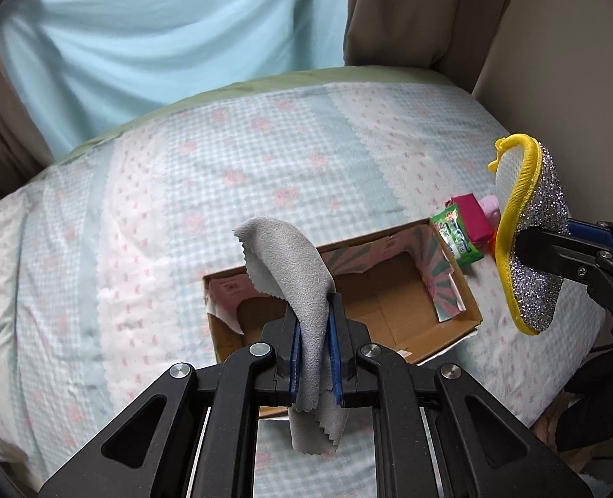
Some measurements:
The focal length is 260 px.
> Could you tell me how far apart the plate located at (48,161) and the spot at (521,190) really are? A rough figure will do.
I can't tell, because I don't see any plate.
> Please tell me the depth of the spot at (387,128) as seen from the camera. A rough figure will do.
542 millimetres
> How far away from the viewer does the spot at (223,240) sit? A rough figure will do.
413 millimetres
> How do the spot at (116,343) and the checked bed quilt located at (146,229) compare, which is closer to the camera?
the spot at (116,343)
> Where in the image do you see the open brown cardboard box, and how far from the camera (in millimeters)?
(400,305), 370 millimetres
